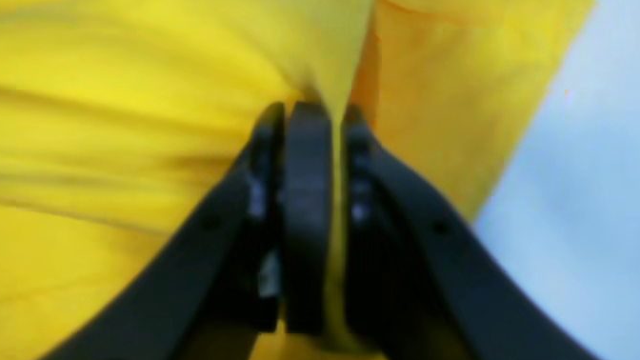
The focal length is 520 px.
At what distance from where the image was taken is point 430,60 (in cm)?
18.5

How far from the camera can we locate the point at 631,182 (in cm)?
19.9

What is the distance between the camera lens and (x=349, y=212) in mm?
94

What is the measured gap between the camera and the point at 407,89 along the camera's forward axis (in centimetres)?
18.3

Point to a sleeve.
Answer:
(463,64)

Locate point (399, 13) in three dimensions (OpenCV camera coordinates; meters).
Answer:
(0.029, -0.060, 0.190)

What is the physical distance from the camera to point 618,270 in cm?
20.5

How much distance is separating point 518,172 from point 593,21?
6.1 centimetres

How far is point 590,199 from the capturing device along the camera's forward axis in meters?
0.202

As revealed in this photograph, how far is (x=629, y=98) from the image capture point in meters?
0.195

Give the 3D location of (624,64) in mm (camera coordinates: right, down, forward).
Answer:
(113, -43, 193)

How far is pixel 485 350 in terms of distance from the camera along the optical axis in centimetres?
6.0
